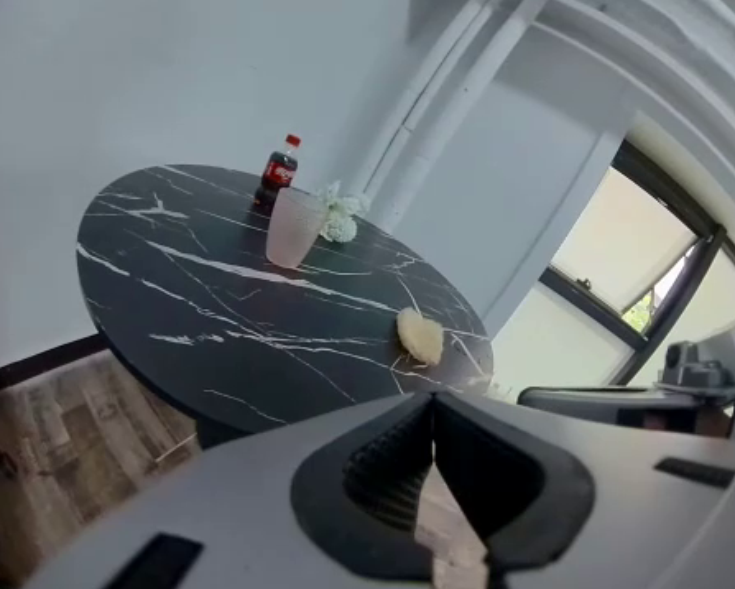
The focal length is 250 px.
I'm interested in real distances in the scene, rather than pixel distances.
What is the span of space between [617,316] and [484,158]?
3.864ft

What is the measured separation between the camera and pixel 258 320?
0.26 metres

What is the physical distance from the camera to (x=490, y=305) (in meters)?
1.04

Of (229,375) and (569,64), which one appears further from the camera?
(569,64)

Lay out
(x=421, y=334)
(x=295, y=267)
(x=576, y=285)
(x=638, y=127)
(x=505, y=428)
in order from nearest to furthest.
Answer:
(x=505, y=428)
(x=421, y=334)
(x=295, y=267)
(x=638, y=127)
(x=576, y=285)

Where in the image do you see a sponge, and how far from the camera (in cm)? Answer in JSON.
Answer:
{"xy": [423, 336], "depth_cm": 33.9}

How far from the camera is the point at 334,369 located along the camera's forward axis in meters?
0.25

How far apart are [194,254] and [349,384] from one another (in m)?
0.24

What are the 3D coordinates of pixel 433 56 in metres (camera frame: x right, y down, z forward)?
(0.204, -0.910, 0.685)

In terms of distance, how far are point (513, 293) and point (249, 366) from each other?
41.66 inches

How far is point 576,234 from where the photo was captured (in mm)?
1080

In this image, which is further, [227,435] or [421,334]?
[421,334]

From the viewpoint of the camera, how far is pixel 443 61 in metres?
0.69

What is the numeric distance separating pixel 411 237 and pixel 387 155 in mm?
372

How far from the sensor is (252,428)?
0.550 ft

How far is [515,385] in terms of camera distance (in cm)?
132.2

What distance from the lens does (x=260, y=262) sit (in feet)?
1.15

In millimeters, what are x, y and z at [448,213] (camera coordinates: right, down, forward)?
(342, -355, 998)
